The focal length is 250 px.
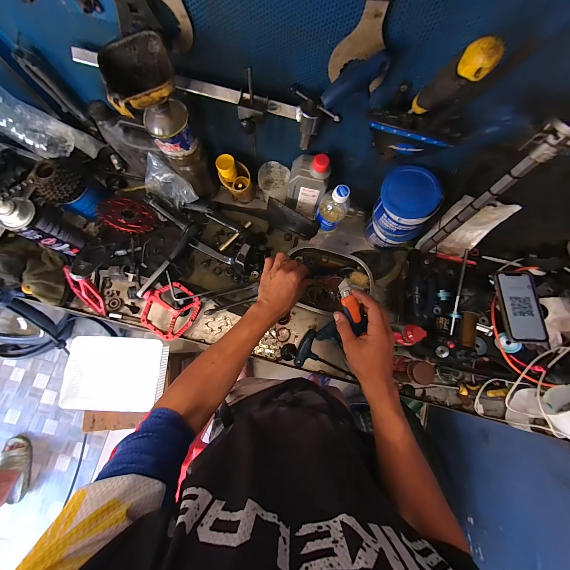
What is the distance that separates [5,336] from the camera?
1355 millimetres

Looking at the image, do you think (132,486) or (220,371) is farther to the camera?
(220,371)

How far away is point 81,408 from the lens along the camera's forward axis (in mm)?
929

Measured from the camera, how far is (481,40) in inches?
8.16

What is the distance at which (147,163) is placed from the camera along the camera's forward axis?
524 mm

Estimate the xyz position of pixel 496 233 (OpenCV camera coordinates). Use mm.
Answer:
(491, -120, 577)

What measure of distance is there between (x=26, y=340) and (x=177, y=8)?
1.797m

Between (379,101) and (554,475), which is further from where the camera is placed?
(554,475)

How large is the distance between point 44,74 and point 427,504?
0.945 meters

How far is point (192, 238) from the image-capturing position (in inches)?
22.64

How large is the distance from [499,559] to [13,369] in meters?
2.149

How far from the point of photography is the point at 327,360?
567mm

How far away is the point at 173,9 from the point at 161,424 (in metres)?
0.531

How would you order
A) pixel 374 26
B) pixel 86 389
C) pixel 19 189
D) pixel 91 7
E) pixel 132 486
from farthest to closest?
pixel 86 389
pixel 19 189
pixel 91 7
pixel 374 26
pixel 132 486

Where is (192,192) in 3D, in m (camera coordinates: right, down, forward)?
(-0.205, -0.206, 0.552)

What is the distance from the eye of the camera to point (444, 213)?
1.597 feet

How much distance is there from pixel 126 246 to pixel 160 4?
428mm

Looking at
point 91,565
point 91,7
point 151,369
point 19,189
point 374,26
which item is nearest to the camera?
point 91,565

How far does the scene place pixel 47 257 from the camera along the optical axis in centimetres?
54.3

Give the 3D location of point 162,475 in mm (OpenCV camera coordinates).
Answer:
(-130, 201, 263)

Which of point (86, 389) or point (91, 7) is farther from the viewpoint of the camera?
point (86, 389)

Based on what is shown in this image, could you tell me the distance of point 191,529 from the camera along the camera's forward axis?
20.4cm
